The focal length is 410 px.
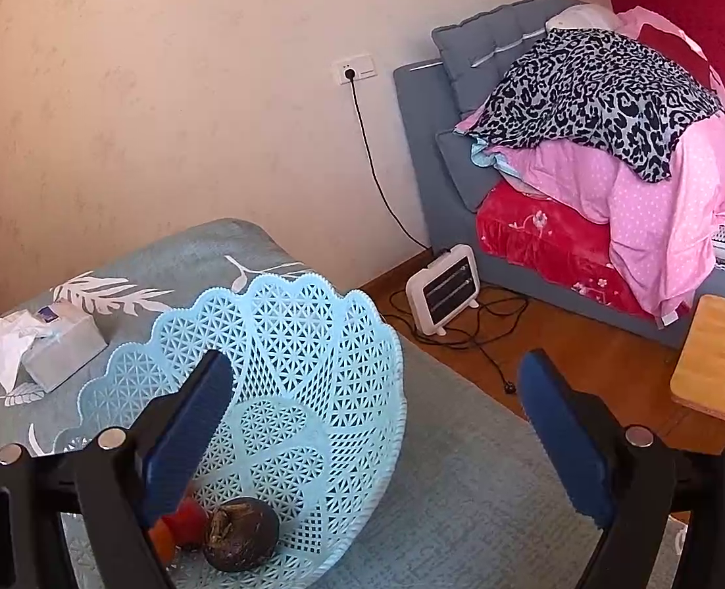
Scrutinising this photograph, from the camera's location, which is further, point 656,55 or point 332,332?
point 656,55

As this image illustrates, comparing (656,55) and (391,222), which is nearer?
(656,55)

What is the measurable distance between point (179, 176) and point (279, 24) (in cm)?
62.5

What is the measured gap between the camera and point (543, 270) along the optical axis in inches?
50.92

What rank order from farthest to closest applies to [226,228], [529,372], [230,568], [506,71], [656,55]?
[506,71]
[656,55]
[226,228]
[230,568]
[529,372]

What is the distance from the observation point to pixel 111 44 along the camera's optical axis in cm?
88.0

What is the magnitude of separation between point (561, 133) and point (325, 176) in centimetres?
83.8

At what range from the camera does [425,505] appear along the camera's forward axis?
0.167 m

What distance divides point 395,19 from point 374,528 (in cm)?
170.7

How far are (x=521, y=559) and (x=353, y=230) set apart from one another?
1.496 m

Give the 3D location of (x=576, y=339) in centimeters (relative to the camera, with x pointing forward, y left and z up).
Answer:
(121.4, -70.8, -16.5)

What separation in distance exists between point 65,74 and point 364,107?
1.089 m

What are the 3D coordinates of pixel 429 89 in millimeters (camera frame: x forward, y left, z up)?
(1434, -266, 799)

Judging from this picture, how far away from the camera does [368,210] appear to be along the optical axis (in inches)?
62.54

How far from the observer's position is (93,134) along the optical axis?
957 mm

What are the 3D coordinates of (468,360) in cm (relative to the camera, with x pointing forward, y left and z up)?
(129.1, -34.6, -22.3)

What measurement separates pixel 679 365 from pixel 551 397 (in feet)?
2.656

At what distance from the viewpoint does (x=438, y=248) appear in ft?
5.769

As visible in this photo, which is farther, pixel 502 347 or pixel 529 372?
pixel 502 347

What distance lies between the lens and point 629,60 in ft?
3.131

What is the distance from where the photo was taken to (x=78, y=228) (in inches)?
40.18

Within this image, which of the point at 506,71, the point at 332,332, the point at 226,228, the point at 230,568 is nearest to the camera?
the point at 230,568

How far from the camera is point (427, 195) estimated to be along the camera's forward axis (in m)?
1.629
